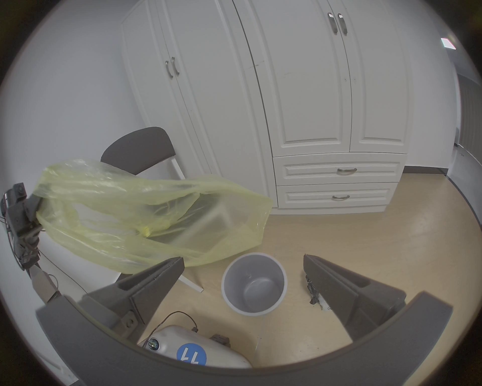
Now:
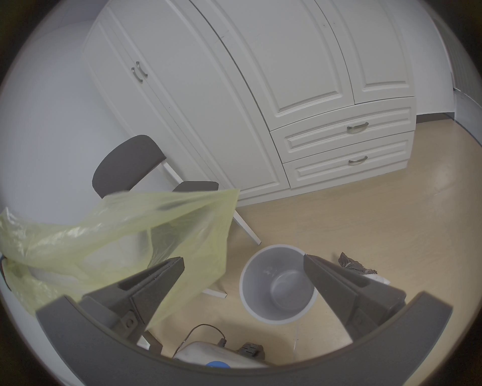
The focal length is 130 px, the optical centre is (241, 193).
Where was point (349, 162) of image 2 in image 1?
[333, 197]
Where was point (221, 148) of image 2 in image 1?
[227, 159]
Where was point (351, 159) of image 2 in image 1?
[335, 195]
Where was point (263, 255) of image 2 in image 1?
[245, 259]
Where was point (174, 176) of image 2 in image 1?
[178, 172]
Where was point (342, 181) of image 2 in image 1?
[324, 212]
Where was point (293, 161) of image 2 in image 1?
[286, 186]
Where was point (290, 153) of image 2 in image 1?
[284, 179]
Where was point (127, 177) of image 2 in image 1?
[136, 163]
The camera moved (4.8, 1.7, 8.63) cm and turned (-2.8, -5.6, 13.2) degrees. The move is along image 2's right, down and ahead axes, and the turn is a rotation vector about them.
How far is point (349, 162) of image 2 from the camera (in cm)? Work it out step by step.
Same point in image 1: (333, 197)
Lens distortion: too large to triangulate
Depth by eye ~ 54.7 cm
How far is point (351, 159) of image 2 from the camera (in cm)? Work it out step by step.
Same point in image 1: (335, 195)
Lens distortion: too large to triangulate
Depth by eye ~ 53.3 cm
